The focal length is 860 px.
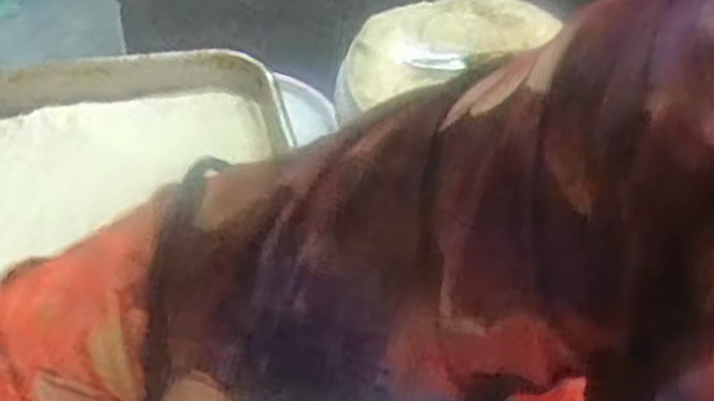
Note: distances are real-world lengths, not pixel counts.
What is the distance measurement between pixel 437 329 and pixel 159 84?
0.39 m

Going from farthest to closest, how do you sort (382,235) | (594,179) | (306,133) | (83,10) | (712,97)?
(306,133), (83,10), (382,235), (594,179), (712,97)

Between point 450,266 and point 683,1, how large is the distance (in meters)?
0.09

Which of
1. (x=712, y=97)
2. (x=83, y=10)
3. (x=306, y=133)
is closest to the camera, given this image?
(x=712, y=97)

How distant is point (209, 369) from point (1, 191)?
11.75 inches

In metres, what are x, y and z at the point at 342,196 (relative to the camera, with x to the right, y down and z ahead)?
(-0.005, -0.001, 0.260)

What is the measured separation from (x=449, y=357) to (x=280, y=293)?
0.173 feet

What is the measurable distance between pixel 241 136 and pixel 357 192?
327 mm

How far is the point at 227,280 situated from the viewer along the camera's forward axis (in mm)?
268

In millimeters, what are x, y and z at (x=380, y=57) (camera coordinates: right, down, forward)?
(26, -160, 961)

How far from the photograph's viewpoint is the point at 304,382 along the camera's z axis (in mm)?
280

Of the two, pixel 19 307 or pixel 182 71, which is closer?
pixel 19 307

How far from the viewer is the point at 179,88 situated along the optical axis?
1.925 feet

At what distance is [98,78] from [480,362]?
397 millimetres

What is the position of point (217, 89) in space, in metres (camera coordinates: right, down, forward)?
(-0.097, -0.077, 0.589)

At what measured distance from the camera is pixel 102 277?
280 millimetres

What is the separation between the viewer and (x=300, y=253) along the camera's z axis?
0.26m

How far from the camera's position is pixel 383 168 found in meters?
0.26

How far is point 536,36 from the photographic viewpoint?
103.3 cm

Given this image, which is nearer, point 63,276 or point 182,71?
point 63,276

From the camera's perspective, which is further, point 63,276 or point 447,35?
point 447,35

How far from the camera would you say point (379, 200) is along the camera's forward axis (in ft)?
0.83

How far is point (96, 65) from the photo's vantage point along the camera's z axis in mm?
560
